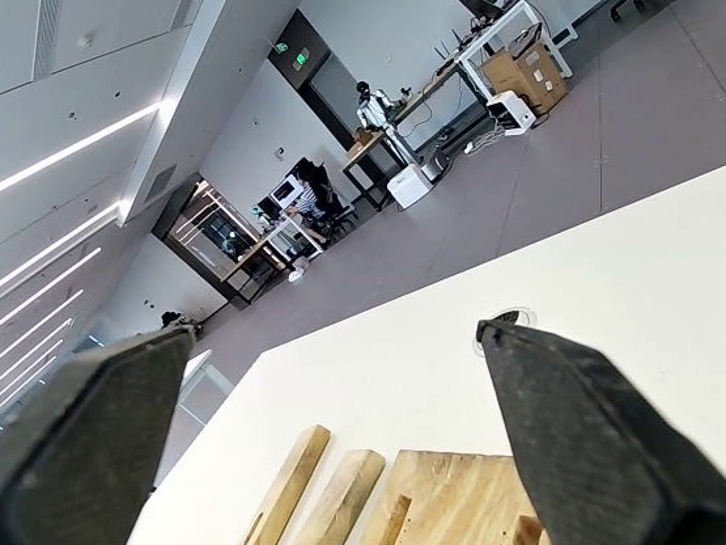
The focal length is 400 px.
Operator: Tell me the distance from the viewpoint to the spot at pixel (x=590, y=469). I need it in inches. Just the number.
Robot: 2.4
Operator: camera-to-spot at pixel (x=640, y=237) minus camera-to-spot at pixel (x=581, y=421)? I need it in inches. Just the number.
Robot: 10.6
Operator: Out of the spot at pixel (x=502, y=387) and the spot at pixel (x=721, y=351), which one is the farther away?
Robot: spot at pixel (x=721, y=351)
